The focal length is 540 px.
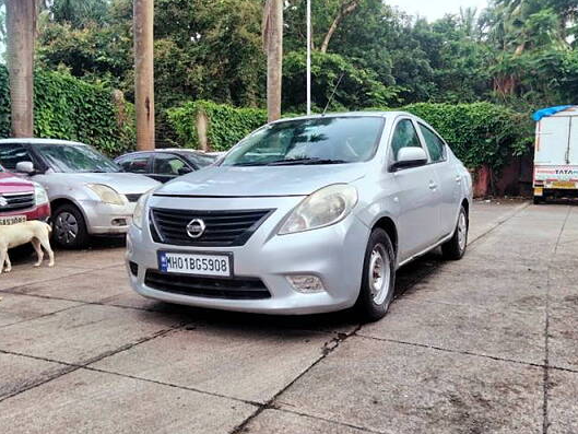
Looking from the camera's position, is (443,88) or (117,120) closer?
(117,120)

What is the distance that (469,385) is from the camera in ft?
9.02

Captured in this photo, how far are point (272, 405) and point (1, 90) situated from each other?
1071cm

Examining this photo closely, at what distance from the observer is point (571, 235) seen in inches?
328

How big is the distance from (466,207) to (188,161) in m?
4.66

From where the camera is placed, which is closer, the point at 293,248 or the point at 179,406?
the point at 179,406

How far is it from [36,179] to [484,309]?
611 cm

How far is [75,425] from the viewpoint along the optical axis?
2395 millimetres

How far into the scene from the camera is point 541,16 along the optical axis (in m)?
16.6

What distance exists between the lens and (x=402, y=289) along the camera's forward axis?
191 inches

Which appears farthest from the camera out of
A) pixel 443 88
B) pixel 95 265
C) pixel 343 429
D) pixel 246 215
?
pixel 443 88

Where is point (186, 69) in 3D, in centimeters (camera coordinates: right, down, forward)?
(-414, -596, 2215)

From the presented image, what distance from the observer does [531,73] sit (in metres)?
16.7

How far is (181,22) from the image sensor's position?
2296 cm

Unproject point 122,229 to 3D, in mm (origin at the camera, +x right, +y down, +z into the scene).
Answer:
(-2181, 160, 7209)

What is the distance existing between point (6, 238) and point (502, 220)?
8962 mm

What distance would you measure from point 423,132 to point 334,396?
11.5 feet

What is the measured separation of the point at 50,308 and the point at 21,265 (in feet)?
7.72

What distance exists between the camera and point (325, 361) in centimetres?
308

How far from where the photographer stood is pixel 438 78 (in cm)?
3009

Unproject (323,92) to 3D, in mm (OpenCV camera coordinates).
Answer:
(1708, -6038, 26250)

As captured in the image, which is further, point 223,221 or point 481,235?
point 481,235

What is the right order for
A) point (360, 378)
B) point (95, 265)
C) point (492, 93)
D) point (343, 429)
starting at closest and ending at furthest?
point (343, 429) → point (360, 378) → point (95, 265) → point (492, 93)
